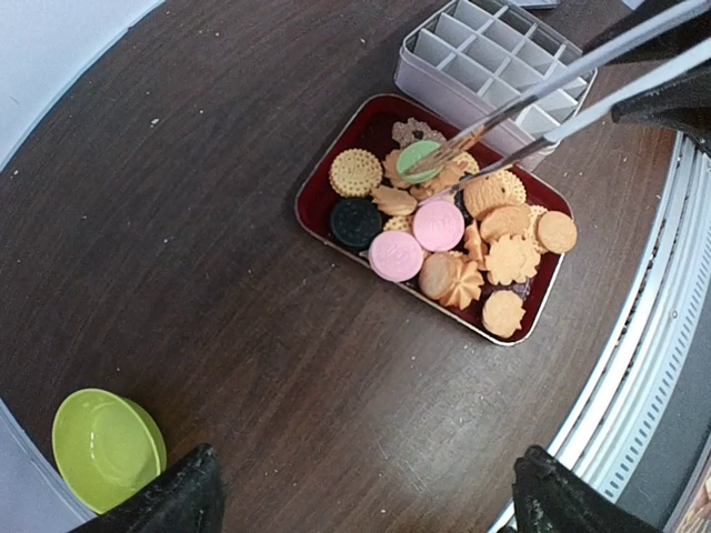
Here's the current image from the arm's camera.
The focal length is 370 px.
Prompt: the fingertips are the origin. camera axes are x right, y down, z forward. where is the tan cookie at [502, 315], in meters?
Response: (0.118, -0.020, 0.218)

